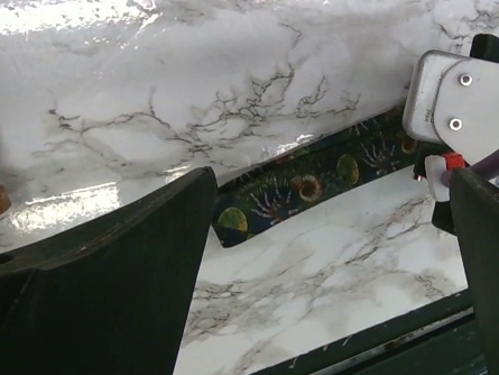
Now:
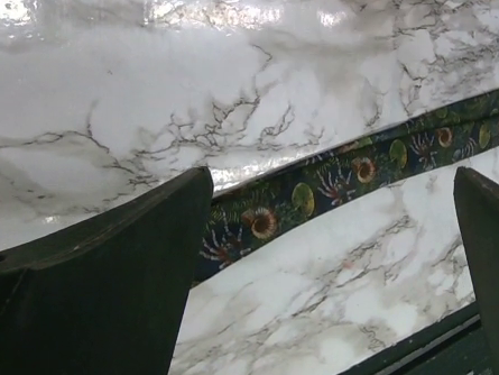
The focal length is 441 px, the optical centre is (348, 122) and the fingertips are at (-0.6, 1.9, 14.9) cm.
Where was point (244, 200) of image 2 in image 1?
[293, 168]
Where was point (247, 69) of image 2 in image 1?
[279, 46]
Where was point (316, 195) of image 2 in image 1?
[361, 166]
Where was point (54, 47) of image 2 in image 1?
[117, 47]
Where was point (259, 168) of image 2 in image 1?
[302, 135]
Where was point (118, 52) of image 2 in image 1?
[166, 45]
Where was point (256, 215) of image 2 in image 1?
[303, 181]
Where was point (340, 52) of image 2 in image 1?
[369, 20]
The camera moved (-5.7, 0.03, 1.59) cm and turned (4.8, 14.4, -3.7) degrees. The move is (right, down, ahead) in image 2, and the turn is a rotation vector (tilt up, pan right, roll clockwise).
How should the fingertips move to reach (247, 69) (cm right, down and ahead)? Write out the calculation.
Same point in image 1: (279, 46)
Lens distortion: small
Corrected for the turn = (279, 46) rotated by (-4.8, -14.4, 3.7) degrees = (164, 71)
Parallax in x = 164 − 247 = -83 px
Pixels from centre = 164 − 348 = -184 px
Depth = (focal length × move right − pixels from centre × move ahead) / parallax = (441 × (-5.7) − (-184) × 1.59) / (-83) = (-2513.7 − (-292.56)) / (-83) = -2221.14 / (-83) = 26.8 cm
Right of the camera = (x − centre x) × depth / focal length = (247 − 348) × 26.8 / 441 = -6.1 cm
Down from the camera = (y − centre y) × depth / focal length = (69 − 122) × 26.8 / 441 = -3.2 cm
From the fingertips = (right, down, depth) − fingertips = (-6.1, -3.2, 26.8) − (-0.6, 1.9, 14.9) = (-5.5, -5.1, 11.9) cm
Between the fingers? no
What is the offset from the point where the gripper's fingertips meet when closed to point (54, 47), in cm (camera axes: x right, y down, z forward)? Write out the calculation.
Same point in image 1: (117, 47)
Lens distortion: small
Corrected for the turn = (117, 47) rotated by (-4.8, -14.4, 3.7) degrees = (-39, 53)
Parallax in x = -39 − 54 = -93 px
Pixels from centre = -39 − 348 = -387 px
Depth = (focal length × move right − pixels from centre × move ahead) / parallax = (441 × (-5.7) − (-387) × 1.59) / (-93) = (-2513.7 − (-615.33)) / (-93) = -1898.37 / (-93) = 20.4 cm
Right of the camera ≈ -13.8 cm
Down from the camera ≈ -3.5 cm
From the fingertips = (right, down, depth) − fingertips = (-13.8, -3.5, 20.4) − (-0.6, 1.9, 14.9) = (-13.2, -5.4, 5.5) cm
Between the fingers? no
